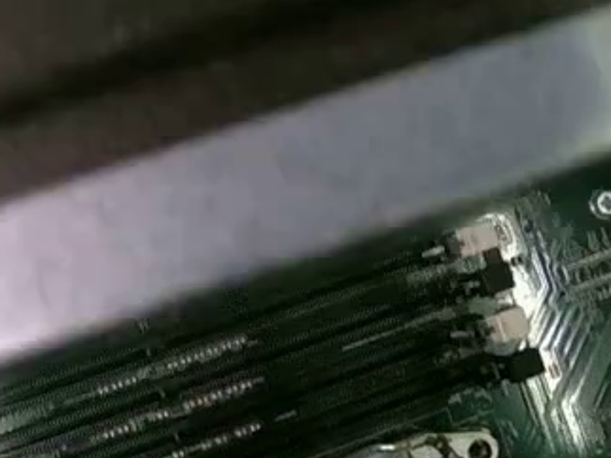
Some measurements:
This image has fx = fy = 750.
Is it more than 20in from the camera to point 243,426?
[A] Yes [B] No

[B] No

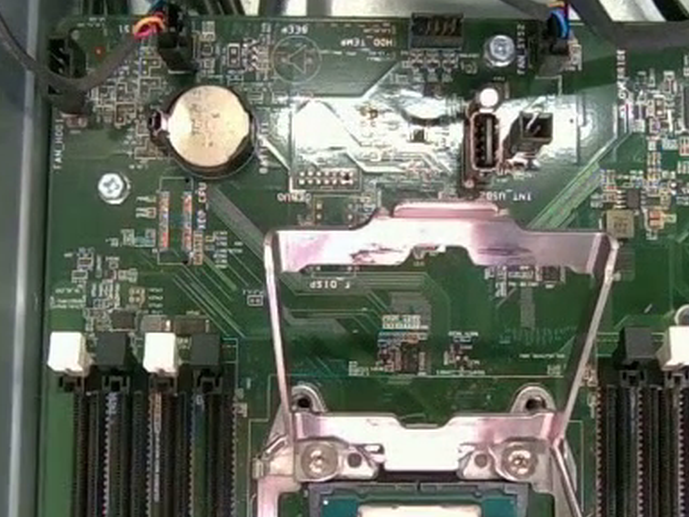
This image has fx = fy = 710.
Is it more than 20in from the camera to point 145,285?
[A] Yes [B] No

[B] No

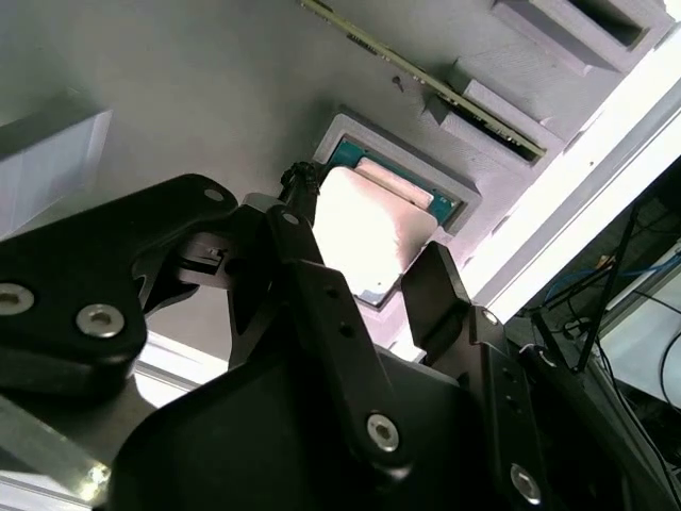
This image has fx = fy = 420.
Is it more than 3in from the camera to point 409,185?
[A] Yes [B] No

[A] Yes

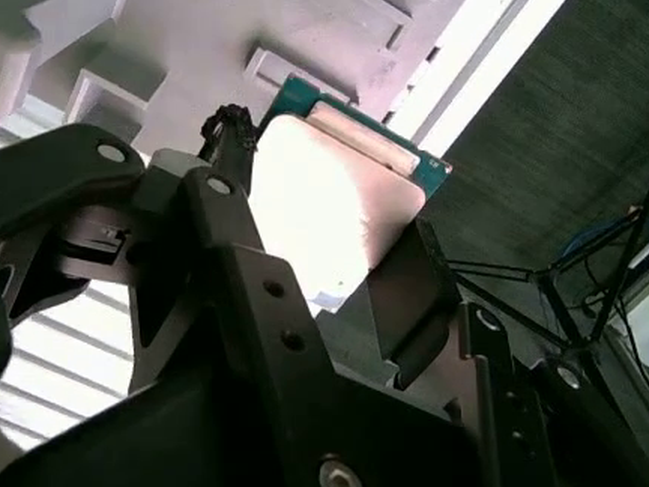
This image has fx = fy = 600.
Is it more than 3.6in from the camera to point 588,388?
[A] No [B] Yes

[B] Yes

